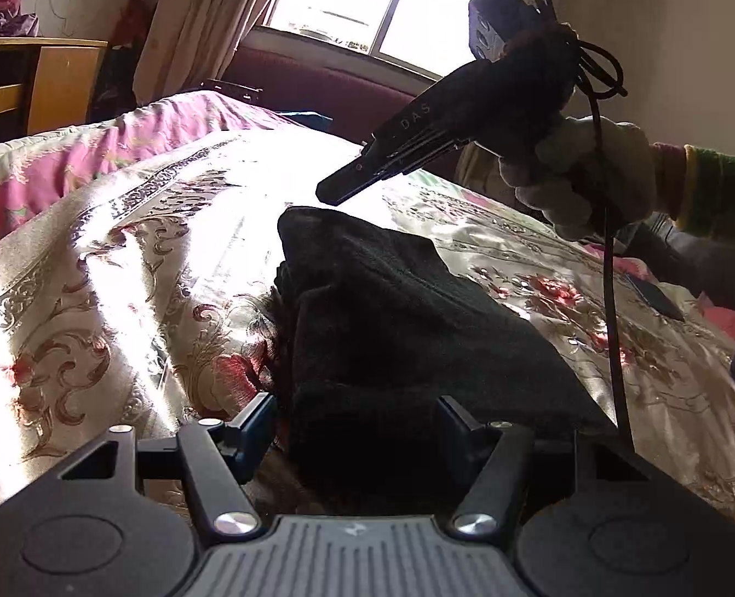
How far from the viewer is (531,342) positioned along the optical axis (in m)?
0.26

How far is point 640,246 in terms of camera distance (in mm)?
1574

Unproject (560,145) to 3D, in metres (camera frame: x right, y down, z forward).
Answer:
(0.124, -0.098, 0.229)

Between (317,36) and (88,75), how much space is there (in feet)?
5.15

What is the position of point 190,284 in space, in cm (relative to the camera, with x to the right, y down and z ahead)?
(-12.8, -1.1, 27.9)

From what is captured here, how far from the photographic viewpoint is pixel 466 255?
2.015ft

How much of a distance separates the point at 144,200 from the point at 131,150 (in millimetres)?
220

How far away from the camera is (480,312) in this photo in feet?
0.91

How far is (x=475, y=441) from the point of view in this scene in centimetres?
9.8

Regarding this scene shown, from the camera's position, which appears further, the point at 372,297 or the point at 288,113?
the point at 288,113

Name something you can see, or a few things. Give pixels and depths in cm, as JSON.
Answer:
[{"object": "gold floral bedspread", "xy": [78, 278], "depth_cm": 22.5}, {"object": "black pants", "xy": [379, 322], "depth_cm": 21.0}]

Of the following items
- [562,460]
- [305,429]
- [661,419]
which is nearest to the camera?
[562,460]

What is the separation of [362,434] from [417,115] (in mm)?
181

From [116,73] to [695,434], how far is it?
259.1 centimetres

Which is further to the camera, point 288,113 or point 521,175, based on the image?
point 288,113

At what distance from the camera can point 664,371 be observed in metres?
0.54

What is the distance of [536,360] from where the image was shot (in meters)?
0.24

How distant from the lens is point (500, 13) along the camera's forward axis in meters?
0.21
